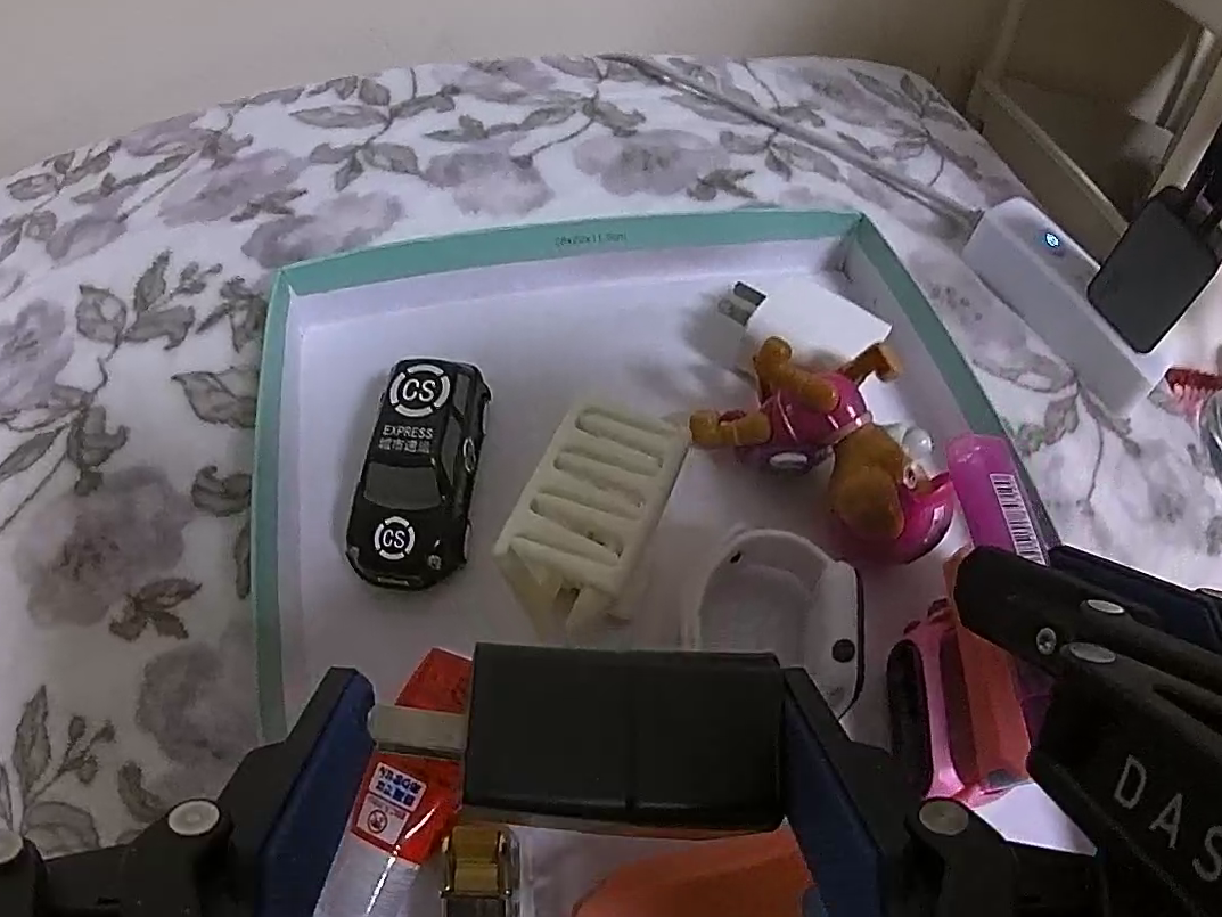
### To centre the black toy car at (408, 515) in the frame, would a right or left pan of the camera help? Return JSON.
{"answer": "left"}

### Which direction, left or right, would a camera pan that heads away from the black toy car at (408, 515)? Return JSON.
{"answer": "right"}

